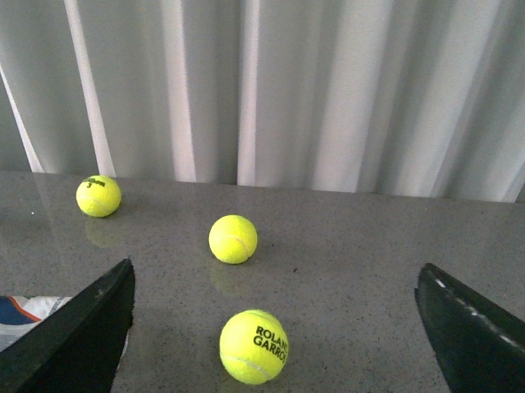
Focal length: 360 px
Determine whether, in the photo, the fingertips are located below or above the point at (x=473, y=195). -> below
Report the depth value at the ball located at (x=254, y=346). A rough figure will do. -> 33 centimetres
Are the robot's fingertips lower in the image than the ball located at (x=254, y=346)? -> no
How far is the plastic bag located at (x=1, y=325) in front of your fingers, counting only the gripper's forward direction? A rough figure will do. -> 16 centimetres
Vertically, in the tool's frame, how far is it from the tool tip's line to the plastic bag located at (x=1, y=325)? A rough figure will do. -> 22 centimetres down
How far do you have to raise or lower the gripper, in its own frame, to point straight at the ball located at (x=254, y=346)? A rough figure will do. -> 22 centimetres down
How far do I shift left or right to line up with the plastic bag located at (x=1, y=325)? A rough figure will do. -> 25 centimetres to the left
